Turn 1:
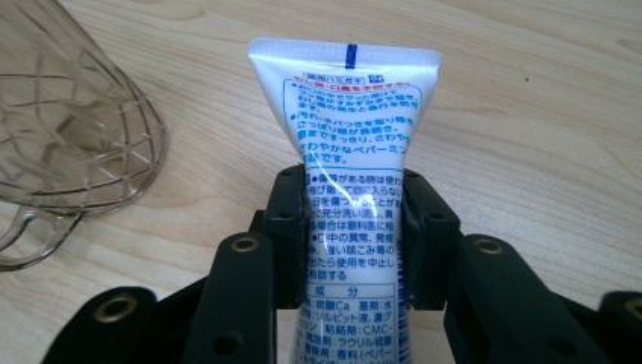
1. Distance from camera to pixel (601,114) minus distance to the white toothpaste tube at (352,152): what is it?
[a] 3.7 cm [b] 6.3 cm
b
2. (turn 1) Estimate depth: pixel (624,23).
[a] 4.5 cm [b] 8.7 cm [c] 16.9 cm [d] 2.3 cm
c
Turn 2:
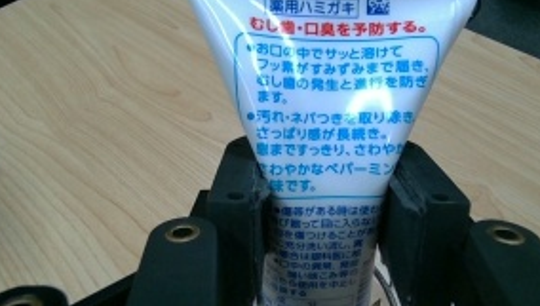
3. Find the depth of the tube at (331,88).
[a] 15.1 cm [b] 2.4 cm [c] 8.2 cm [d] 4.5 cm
c
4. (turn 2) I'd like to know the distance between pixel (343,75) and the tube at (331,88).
0.3 cm.
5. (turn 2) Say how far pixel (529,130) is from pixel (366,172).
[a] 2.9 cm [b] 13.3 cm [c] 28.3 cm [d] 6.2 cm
c
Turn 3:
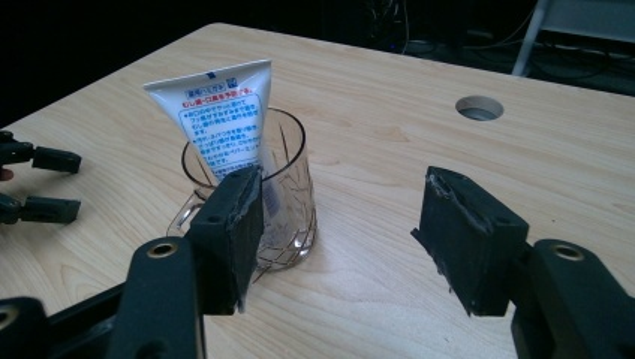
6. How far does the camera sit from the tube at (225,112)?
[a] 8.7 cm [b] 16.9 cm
b
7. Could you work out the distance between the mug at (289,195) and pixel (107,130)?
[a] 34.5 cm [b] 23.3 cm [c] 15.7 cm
a
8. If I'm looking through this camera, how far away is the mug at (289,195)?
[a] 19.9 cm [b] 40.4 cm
a
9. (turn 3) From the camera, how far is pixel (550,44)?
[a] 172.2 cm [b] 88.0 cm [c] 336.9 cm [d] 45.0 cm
a
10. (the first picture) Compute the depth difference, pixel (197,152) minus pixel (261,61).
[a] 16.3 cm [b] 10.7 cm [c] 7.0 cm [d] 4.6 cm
c
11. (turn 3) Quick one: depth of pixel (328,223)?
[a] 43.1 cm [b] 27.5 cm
b
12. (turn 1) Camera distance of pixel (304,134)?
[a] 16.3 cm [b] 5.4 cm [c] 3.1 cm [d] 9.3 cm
d
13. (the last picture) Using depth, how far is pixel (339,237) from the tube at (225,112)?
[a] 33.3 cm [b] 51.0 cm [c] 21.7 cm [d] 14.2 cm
d
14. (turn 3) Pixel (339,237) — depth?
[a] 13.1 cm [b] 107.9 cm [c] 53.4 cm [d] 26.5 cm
d
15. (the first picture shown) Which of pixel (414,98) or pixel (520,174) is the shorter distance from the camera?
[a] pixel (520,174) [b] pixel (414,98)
b
